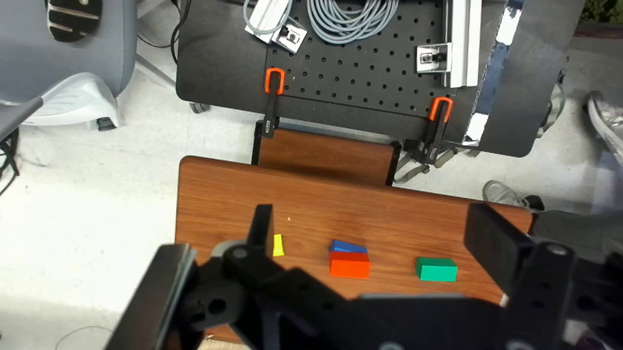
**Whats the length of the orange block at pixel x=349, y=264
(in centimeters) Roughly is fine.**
7cm.

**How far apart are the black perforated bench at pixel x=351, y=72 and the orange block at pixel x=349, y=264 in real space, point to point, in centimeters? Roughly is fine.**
31cm.

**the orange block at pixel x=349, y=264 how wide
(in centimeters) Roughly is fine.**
4cm.

